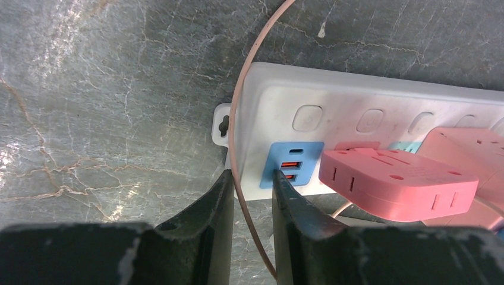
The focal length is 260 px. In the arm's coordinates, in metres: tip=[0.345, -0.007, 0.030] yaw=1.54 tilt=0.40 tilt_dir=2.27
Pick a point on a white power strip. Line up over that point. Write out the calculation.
White power strip: at (305, 104)
Spot straight below the gripper: (252, 175)
Offset right in the picture: about 0.027 m
Offset up in the picture: about 0.043 m
Picture right, in the arm's axes = (cos(yaw), sin(yaw)) = (cos(1.54), sin(1.54)) = (0.031, 1.000)
Picture up, in the arm's axes = (-sin(yaw), cos(yaw)) = (-1.000, 0.031)
Move = offset right * picture right + offset up * picture up = 0.027 * (0.031, 1.000) + 0.043 * (-1.000, 0.031) = (-0.042, 0.028) m
Target = tip + move = (0.345, -0.007) + (-0.042, 0.028) = (0.303, 0.021) m
Distance to move = sqrt((-0.042)^2 + 0.028^2) = 0.050 m
Lined up before the move (within 0.02 m)? 0.050 >= 0.02, so no
